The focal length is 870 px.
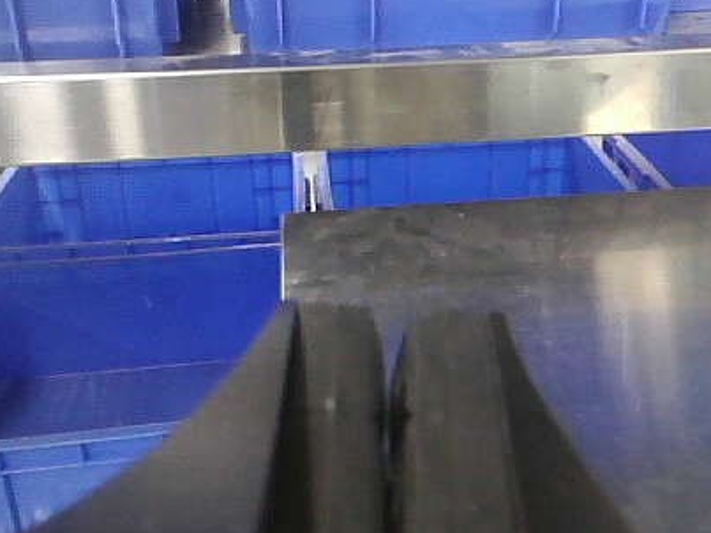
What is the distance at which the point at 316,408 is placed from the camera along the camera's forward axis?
0.098 metres

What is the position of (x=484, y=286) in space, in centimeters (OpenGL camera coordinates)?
(7.6, -1.2, -51.4)

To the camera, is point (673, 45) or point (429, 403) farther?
point (673, 45)

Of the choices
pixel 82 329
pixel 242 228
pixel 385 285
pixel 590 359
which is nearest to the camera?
pixel 590 359

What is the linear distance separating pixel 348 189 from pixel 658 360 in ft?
2.962

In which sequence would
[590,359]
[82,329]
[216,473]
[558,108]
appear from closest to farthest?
[216,473]
[590,359]
[558,108]
[82,329]

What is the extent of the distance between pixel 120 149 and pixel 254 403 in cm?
50.1

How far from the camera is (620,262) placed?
0.533 metres

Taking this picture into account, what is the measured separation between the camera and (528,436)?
0.296ft

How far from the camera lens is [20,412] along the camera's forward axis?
3.642 ft

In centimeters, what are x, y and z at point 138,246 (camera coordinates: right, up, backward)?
(-27.2, 2.6, -109.9)

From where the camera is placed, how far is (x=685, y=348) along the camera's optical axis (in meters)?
0.459

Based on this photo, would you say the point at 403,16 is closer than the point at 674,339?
No

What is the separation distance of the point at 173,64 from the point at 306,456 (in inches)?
20.00

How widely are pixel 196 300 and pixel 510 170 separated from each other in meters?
0.497

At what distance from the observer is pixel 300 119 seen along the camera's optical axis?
1.838 ft

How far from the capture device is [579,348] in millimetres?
461

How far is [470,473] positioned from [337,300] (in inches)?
16.63

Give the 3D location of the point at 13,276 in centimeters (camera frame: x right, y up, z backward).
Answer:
(-42.2, -1.1, -109.0)

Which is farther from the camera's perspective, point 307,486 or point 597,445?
point 597,445

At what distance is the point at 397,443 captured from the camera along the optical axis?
0.304ft

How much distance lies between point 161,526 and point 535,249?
49.5cm

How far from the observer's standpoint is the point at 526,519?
0.256ft
